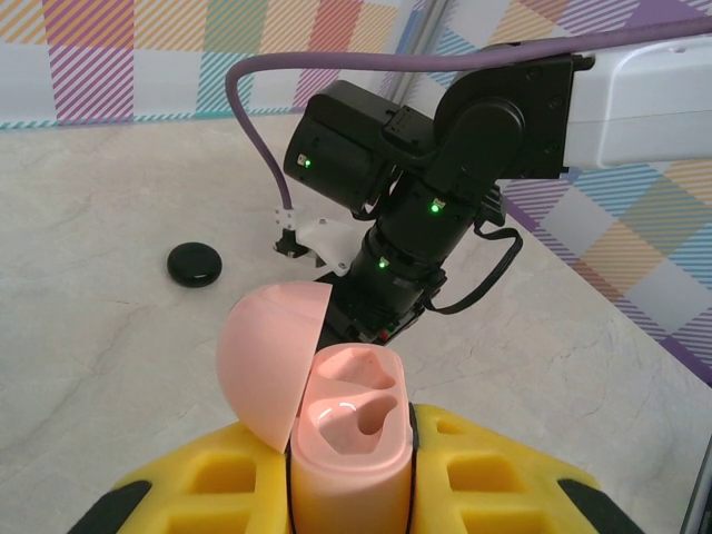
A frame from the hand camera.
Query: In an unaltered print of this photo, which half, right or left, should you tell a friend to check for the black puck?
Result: Left
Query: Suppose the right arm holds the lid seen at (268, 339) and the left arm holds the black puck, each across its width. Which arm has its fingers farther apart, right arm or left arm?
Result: Left arm
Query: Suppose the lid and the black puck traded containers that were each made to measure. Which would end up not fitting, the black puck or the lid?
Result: The black puck
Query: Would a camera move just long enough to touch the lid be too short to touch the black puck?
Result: Yes
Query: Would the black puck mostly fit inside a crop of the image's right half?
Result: No
